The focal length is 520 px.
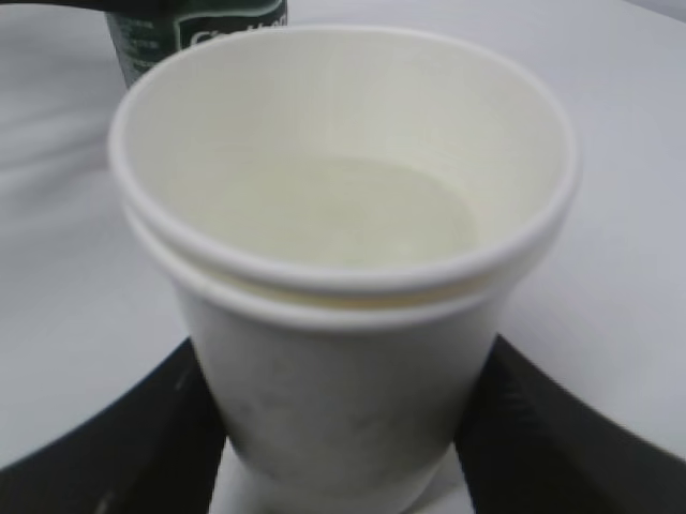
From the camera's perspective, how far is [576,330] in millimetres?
174

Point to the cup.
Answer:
(343, 269)

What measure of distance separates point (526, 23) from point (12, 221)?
36.6cm

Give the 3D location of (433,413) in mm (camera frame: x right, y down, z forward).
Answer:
(16, 31, 94)

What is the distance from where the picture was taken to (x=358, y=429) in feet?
0.284

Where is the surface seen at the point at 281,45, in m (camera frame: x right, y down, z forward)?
(-0.013, -0.039, 0.107)

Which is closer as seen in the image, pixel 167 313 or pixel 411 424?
pixel 411 424

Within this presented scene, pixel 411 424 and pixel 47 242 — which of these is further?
pixel 47 242

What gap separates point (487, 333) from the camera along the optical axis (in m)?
0.105

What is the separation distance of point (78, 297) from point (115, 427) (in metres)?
0.121

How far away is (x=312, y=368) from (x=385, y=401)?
1.5 centimetres

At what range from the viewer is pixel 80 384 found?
0.154 m

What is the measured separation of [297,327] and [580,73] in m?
0.327

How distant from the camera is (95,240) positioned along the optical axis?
7.96 inches

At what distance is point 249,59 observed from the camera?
0.106 metres

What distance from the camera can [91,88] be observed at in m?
0.301

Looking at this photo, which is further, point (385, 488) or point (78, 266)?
point (78, 266)

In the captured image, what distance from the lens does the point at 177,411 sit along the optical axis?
0.262 feet
